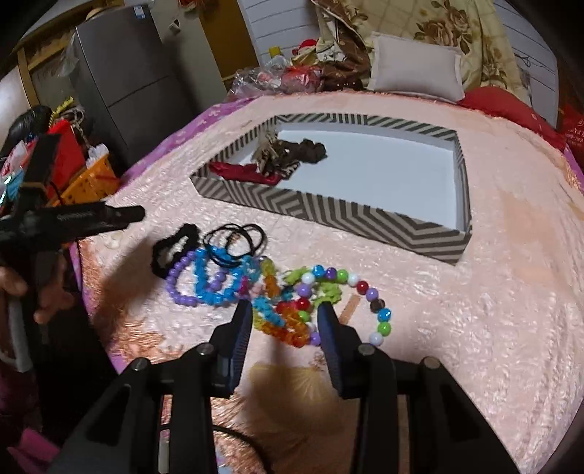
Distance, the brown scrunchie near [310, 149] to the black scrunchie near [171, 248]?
22.0 cm
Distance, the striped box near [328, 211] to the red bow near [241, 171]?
14.5 cm
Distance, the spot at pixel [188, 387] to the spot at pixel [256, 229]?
18.5 cm
